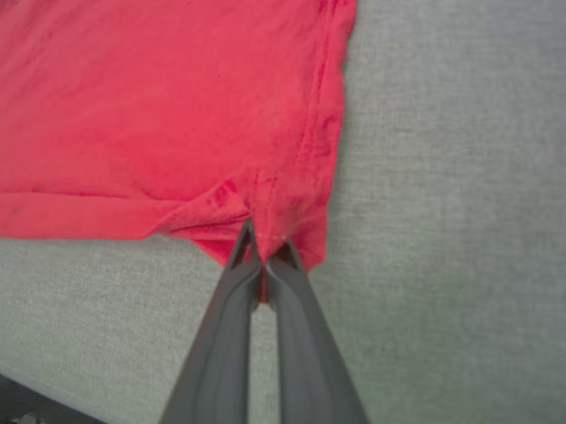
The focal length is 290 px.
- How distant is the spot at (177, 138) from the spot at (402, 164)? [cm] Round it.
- roughly 12 centimeters
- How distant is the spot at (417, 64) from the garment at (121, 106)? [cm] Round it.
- roughly 17 centimeters
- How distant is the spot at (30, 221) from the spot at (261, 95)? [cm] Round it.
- roughly 16 centimeters
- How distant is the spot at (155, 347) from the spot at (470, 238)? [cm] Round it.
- roughly 15 centimeters
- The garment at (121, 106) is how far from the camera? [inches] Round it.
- Depth: 7 inches.
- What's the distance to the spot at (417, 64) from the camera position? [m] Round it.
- Around 0.15 meters.
